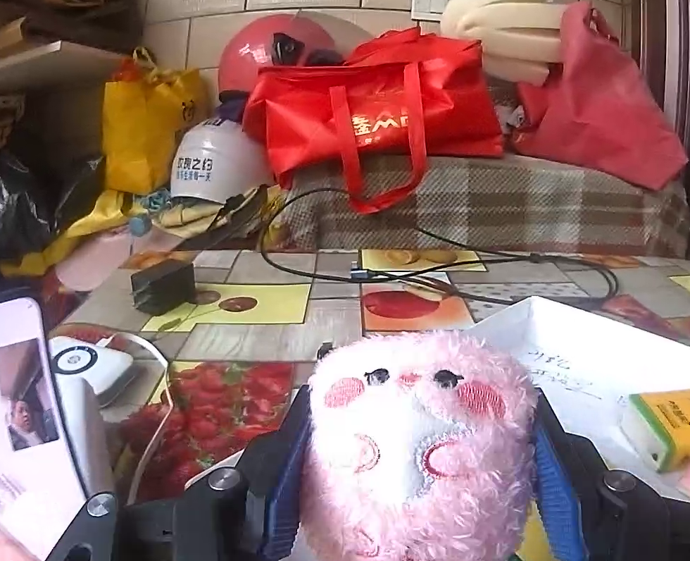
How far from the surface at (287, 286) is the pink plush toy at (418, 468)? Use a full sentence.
A string stretched from the pink plush toy at (418, 468) to the surface at (287, 286) would measure 39.8 cm.
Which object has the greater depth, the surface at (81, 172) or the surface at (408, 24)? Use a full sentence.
Between the surface at (81, 172) and the surface at (408, 24), the object deeper in the scene is the surface at (408, 24).
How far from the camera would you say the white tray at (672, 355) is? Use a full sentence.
Along the camera's viewing axis, the white tray at (672, 355) is 25.1 cm out.
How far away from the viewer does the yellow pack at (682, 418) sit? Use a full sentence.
The yellow pack at (682, 418) appears at a camera distance of 18.6 cm.
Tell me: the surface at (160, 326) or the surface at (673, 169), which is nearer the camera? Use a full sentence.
The nearer to the camera, of the surface at (160, 326) and the surface at (673, 169), is the surface at (160, 326).
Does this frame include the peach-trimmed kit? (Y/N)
N
